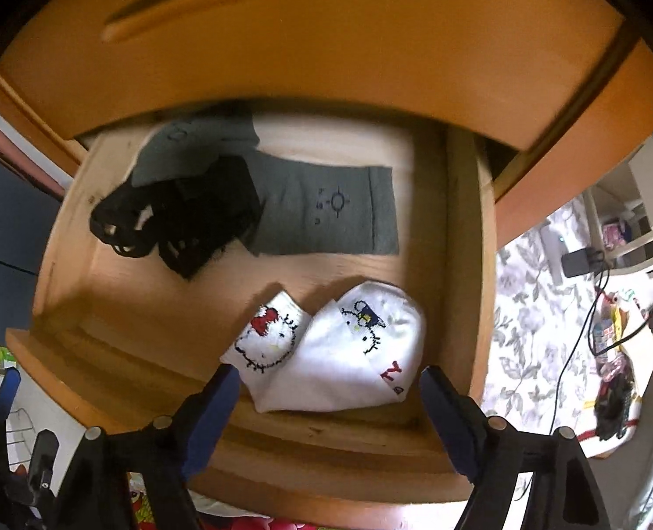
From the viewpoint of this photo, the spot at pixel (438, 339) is 7.1 inches away.
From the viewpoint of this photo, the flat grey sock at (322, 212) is 8.3 inches away.
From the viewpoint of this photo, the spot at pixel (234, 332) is 7.5 inches away.
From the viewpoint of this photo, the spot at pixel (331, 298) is 7.7 inches away.
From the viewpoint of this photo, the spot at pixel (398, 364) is 6.3 inches away.
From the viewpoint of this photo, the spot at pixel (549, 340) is 13.1 inches away.
